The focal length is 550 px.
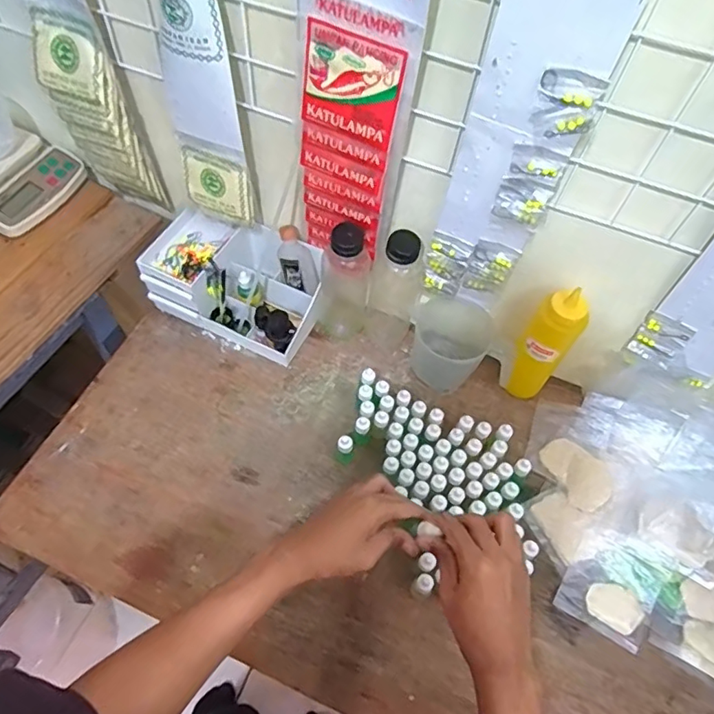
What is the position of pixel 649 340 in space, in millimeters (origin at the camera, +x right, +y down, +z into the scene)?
(344, -19, 641)

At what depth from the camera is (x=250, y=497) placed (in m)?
0.68

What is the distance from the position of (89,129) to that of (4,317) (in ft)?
0.85

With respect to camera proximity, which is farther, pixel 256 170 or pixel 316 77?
pixel 256 170

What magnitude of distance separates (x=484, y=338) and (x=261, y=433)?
324mm

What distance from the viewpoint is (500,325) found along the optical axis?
0.72 meters

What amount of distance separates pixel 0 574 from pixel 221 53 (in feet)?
3.06

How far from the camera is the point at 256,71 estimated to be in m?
0.58

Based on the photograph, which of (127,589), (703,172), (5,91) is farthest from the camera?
(5,91)

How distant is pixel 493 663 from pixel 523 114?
44.6 cm

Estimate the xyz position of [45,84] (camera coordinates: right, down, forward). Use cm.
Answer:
(-36.3, -31.7, 63.6)

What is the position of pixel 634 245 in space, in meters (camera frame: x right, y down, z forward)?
(0.291, -0.116, 0.571)

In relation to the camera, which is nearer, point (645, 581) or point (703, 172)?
point (703, 172)

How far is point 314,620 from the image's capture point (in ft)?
2.00

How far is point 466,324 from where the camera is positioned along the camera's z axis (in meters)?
0.74

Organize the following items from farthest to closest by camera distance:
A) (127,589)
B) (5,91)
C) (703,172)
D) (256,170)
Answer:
(5,91) → (256,170) → (127,589) → (703,172)

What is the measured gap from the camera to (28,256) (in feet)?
2.40

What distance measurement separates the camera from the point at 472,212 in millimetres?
589

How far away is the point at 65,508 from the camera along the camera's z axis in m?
0.67

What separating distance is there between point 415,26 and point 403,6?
0.02 m

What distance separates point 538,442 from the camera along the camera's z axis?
0.74m

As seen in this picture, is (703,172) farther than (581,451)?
No

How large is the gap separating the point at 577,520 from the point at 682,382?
215mm
